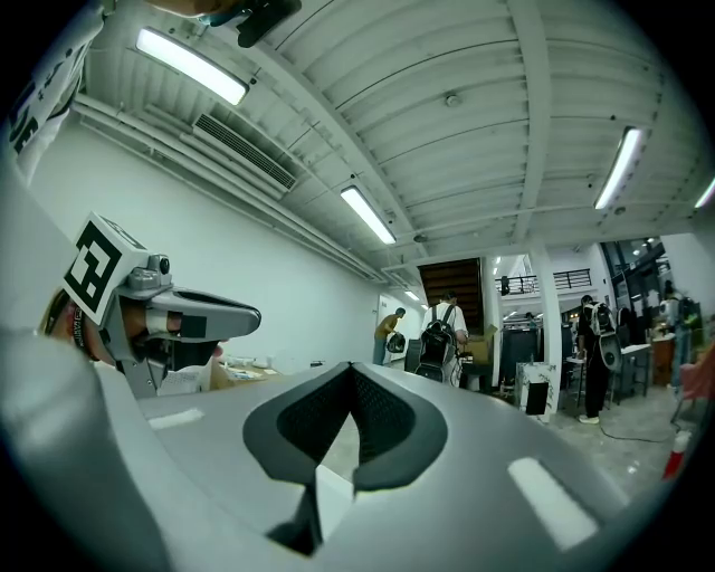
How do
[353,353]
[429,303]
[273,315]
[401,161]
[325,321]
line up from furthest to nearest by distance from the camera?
[429,303]
[353,353]
[325,321]
[273,315]
[401,161]

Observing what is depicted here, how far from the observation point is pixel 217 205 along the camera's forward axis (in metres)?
1.587

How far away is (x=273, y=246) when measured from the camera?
7.206 feet

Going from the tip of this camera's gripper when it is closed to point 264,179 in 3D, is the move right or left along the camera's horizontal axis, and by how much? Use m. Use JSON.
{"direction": "left", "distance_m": 1.011}

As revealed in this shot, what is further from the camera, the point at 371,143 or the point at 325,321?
the point at 325,321

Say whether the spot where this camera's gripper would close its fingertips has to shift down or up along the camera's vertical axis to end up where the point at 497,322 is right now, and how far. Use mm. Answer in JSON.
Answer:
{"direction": "down", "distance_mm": 588}

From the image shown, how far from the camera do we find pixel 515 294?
16.915ft

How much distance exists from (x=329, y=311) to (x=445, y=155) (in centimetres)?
275.0

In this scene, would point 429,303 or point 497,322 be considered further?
point 429,303

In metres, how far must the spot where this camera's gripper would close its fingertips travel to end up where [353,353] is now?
3.551

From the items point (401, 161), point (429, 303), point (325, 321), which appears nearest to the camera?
point (401, 161)

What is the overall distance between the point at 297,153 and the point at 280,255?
1.355 meters

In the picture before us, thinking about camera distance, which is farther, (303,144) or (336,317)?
(336,317)

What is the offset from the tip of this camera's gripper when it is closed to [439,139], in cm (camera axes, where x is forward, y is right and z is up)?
(106.2, 74.7, 134.4)

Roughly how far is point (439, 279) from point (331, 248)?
2.449 metres

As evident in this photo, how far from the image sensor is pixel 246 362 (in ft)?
4.916

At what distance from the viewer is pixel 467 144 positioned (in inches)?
44.99

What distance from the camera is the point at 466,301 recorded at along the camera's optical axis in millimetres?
3411

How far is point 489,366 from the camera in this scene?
164.8 centimetres

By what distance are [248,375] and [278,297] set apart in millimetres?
1172

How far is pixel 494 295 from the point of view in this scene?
2.380 meters

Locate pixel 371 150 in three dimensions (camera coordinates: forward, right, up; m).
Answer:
(1.400, 0.134, 1.280)

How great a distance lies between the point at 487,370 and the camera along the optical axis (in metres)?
1.653

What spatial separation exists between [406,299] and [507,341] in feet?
11.585

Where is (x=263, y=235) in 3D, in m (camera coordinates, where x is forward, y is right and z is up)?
(2.084, -1.286, 0.634)

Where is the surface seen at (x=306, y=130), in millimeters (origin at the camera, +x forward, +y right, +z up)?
(1202, -466, 1387)

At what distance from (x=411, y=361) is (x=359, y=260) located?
2.030 metres
